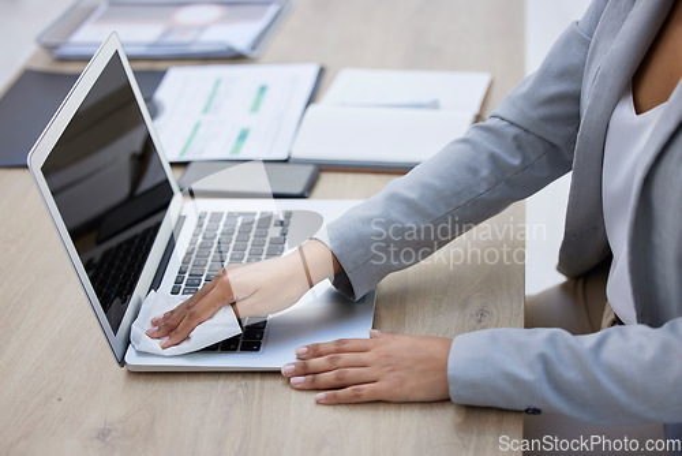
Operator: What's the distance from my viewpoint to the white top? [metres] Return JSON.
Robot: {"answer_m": 1.23}
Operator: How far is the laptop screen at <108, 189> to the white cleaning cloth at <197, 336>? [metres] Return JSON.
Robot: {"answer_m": 0.19}
